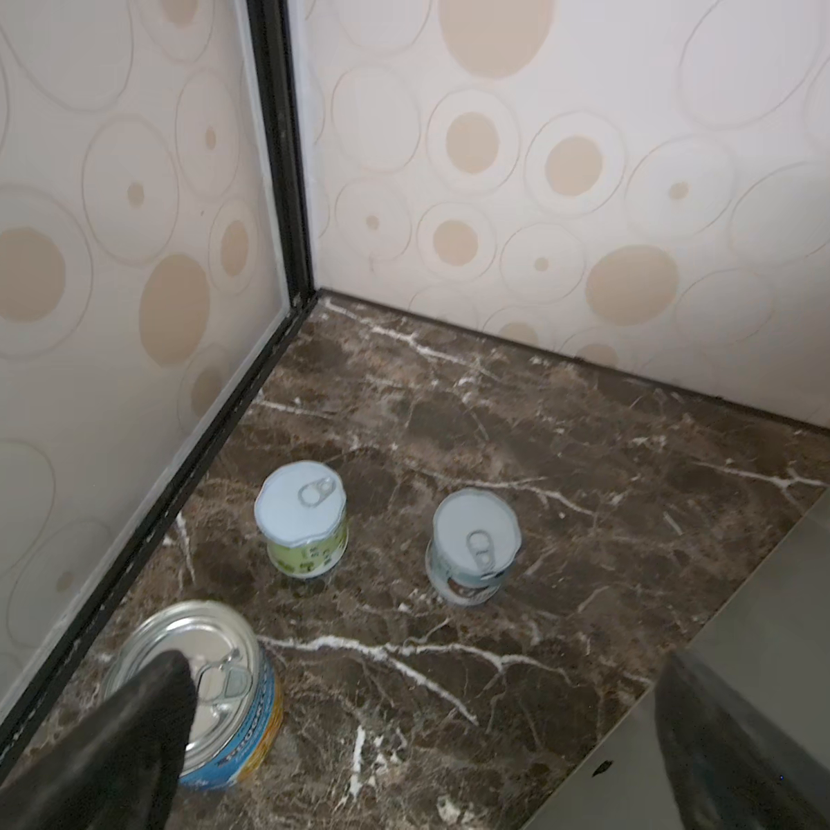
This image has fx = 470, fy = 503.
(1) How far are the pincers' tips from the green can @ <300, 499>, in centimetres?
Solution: 31.7cm
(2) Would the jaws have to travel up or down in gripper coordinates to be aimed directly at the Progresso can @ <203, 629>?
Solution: down
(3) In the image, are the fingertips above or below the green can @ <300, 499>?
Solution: below
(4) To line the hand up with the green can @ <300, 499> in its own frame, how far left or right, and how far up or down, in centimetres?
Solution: 9.8cm to the left, 14.9cm down
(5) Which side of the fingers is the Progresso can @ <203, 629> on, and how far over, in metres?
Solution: 0.130m to the left
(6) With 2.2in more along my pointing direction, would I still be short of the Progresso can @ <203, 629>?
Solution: yes
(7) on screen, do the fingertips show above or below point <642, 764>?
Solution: above
